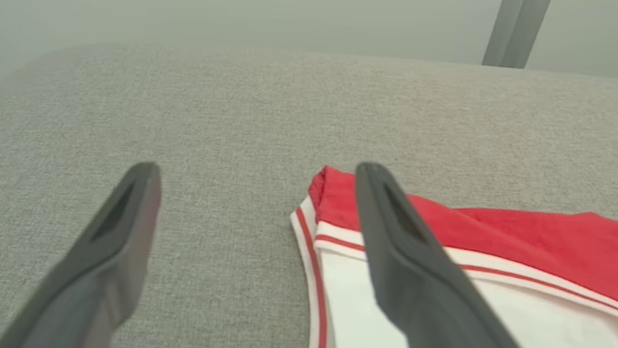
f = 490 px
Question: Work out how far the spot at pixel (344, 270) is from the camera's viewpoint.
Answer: 9.6 in

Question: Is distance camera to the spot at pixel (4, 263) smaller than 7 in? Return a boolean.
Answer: False

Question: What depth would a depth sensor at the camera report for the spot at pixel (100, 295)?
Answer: 2.8 in

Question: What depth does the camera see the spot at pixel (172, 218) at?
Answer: 11.2 in

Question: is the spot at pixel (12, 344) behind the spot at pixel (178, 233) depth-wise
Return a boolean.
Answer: False

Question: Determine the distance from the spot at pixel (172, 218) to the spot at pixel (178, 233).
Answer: 0.5 in

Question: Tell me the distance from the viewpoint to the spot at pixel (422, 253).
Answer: 3.3 in

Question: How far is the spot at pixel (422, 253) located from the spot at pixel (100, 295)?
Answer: 2.0 in

